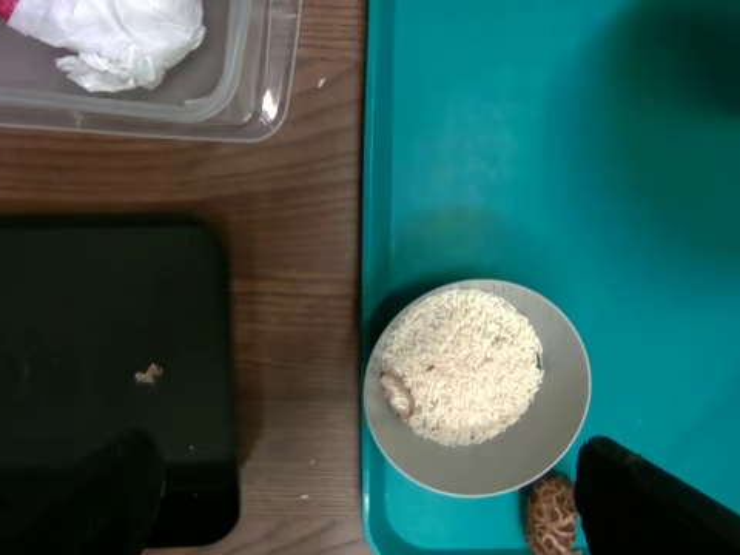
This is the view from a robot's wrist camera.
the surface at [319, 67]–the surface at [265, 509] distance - 27 cm
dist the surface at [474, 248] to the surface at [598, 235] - 8 cm
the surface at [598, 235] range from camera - 30 cm
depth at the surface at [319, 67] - 28 cm
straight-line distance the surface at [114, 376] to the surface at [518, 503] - 27 cm
